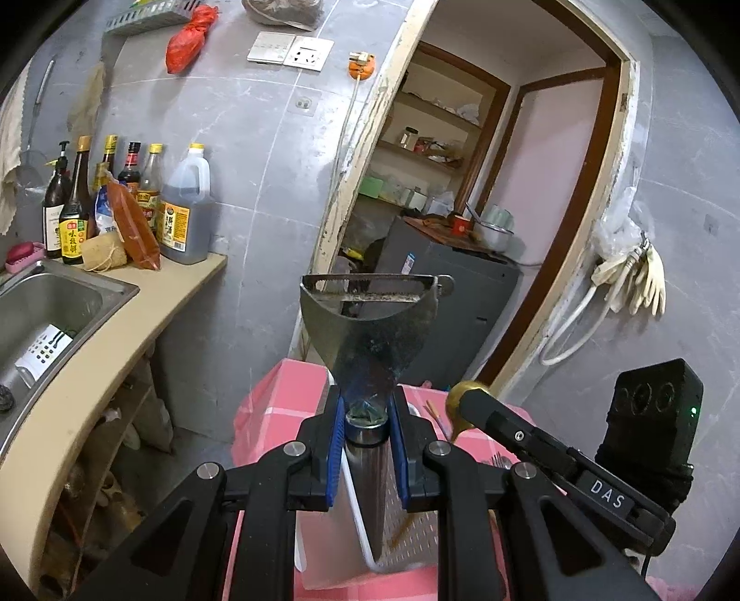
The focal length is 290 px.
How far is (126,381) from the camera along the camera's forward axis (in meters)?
0.569

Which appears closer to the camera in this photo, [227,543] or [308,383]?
[227,543]

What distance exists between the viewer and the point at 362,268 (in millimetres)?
1722

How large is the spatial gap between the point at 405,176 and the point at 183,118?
5.244ft

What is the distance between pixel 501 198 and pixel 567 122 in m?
0.648

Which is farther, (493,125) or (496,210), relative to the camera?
(493,125)

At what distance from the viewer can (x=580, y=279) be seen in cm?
70.2

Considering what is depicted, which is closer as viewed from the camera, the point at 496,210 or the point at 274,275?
the point at 274,275

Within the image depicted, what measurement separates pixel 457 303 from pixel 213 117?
106.6 cm

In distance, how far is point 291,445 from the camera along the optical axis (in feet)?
0.265

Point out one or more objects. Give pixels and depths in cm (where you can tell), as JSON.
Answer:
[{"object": "beige countertop", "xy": [139, 324], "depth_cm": 32.0}, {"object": "sink", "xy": [51, 305]}, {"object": "pink checked tablecloth", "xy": [273, 407], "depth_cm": 31.6}, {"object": "metal peeler", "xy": [370, 319]}, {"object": "white perforated utensil basket", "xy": [407, 536]}]

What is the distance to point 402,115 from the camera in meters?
1.544

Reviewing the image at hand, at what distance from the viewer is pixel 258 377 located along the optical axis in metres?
0.789

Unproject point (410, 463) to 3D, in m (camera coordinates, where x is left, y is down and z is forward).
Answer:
(-0.013, 0.042, 0.076)

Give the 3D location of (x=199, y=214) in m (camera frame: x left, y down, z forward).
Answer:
(0.328, -0.213, 0.466)

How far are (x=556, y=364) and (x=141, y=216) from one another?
47.87 inches

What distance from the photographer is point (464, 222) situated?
1133mm

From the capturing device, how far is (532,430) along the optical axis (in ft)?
0.402
